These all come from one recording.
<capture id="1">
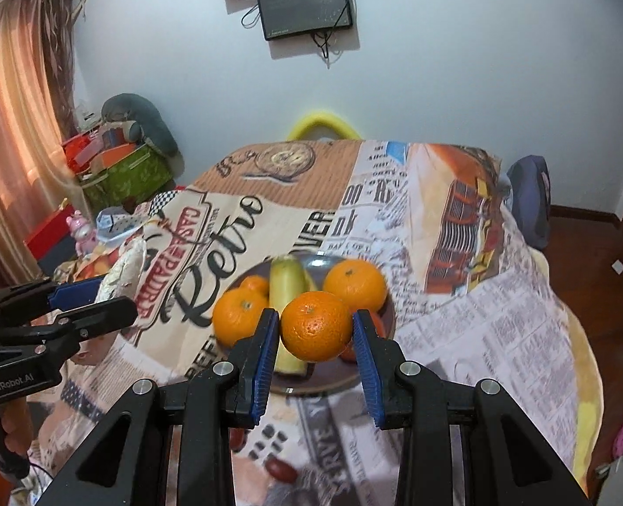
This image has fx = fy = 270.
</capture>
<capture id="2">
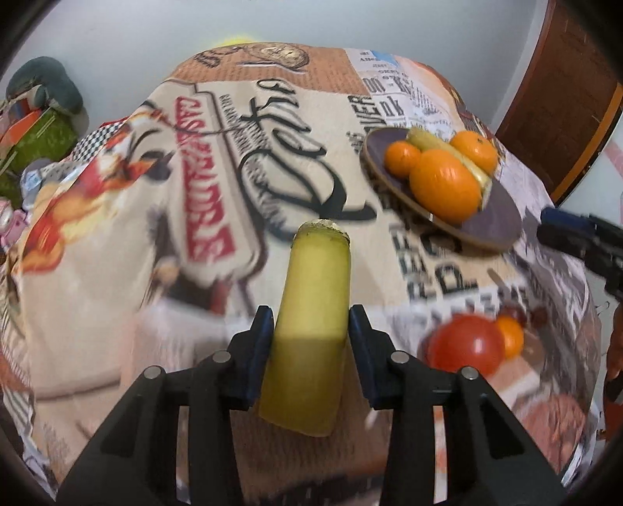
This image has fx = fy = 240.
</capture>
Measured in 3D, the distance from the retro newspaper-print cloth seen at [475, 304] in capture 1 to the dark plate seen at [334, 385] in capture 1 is 180 mm.
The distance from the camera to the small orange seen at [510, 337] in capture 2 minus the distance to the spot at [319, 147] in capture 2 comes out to -119 mm.
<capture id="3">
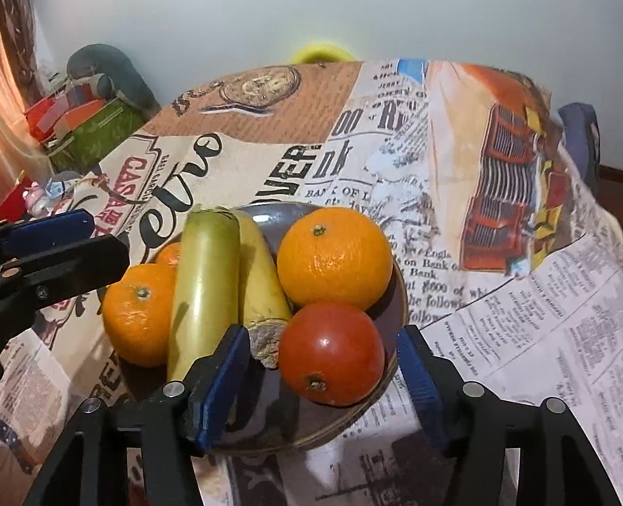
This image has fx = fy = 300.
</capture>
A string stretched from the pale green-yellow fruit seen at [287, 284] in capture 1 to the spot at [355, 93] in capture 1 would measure 1150 mm.
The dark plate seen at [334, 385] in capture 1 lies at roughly 212 mm from the camera.
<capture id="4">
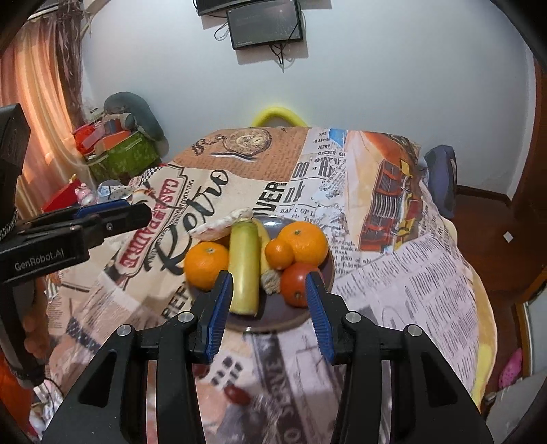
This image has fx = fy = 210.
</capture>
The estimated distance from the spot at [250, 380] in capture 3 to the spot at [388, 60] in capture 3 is 483 mm.
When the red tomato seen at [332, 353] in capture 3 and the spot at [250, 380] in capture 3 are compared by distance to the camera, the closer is the red tomato seen at [332, 353] in capture 3.
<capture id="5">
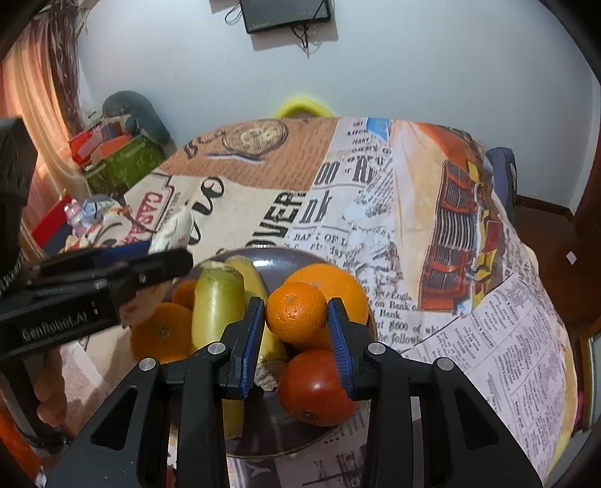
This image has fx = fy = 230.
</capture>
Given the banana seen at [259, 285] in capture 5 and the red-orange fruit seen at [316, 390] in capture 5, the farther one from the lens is the banana.
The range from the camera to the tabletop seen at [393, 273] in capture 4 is 236 mm.
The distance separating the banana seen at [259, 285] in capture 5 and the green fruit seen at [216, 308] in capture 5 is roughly 50 mm.
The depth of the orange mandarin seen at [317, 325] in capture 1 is 112 mm.
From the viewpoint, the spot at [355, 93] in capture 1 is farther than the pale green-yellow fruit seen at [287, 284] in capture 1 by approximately 830 mm.
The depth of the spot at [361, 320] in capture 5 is 141 mm.
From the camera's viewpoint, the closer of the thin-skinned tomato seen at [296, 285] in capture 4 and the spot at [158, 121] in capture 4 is the thin-skinned tomato seen at [296, 285] in capture 4.
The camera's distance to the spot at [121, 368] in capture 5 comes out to 162 mm.
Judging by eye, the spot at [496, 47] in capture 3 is 770 mm from the camera.
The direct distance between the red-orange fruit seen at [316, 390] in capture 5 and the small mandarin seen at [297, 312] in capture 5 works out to 45 mm.
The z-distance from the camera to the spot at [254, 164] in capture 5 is 377 mm.
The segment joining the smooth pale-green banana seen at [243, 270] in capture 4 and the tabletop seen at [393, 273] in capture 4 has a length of 191 mm.
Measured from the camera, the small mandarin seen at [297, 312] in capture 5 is 113 mm away.
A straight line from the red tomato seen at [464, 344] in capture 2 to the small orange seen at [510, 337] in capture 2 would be 56 mm long.
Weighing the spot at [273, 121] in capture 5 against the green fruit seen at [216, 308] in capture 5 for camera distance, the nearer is the green fruit seen at [216, 308] in capture 5.
